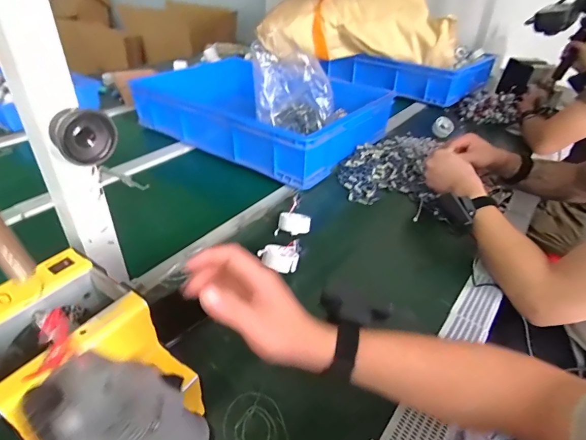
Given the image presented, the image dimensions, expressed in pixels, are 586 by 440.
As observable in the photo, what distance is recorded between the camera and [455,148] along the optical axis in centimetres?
77.5

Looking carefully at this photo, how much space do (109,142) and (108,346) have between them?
7.55 inches

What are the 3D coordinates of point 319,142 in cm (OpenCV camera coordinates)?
(5.3, -15.4, 71.5)

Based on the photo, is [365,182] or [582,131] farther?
[582,131]

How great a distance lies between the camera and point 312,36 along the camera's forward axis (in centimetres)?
125.5

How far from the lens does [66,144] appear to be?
0.330 meters

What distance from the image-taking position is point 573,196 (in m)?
0.800

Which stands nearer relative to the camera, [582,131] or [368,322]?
[368,322]

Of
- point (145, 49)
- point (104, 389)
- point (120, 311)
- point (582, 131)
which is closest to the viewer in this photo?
point (104, 389)

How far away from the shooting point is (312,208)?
70.7cm

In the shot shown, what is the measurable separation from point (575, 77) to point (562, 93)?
0.402 ft

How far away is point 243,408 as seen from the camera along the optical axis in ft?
1.316

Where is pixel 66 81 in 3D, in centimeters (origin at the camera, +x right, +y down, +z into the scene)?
(-20.9, -12.8, 33.4)

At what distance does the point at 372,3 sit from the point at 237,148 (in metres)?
0.799

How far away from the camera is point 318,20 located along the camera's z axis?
122.8cm

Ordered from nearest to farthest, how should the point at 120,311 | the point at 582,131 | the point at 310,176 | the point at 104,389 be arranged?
the point at 104,389 → the point at 120,311 → the point at 310,176 → the point at 582,131

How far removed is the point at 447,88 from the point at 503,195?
1.828ft

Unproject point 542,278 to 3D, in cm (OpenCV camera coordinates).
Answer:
(35.8, 8.4, 52.1)

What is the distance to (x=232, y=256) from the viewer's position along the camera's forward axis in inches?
13.12

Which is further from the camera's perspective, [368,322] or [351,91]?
[351,91]

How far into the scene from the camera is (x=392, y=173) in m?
0.823

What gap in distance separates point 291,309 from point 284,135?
0.445 m

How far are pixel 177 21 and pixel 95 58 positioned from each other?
1.922 ft
